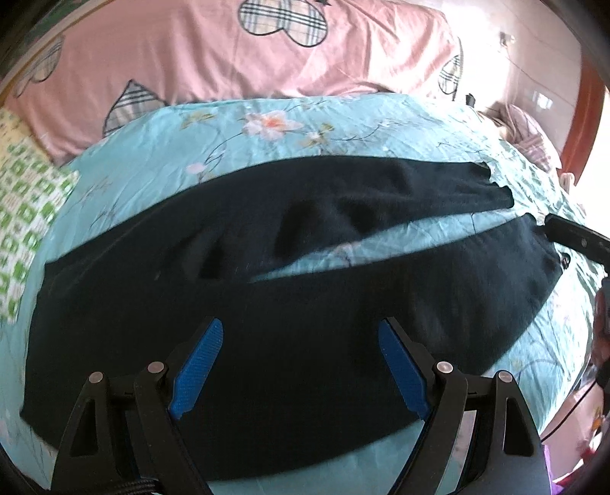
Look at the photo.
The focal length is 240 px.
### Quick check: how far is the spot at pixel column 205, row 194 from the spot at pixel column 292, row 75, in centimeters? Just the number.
38.8

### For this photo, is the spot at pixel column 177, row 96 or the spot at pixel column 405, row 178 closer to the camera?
spot at pixel column 405, row 178

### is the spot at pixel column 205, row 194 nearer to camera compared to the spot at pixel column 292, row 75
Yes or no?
yes

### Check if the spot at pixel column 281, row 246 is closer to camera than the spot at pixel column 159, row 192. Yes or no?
yes

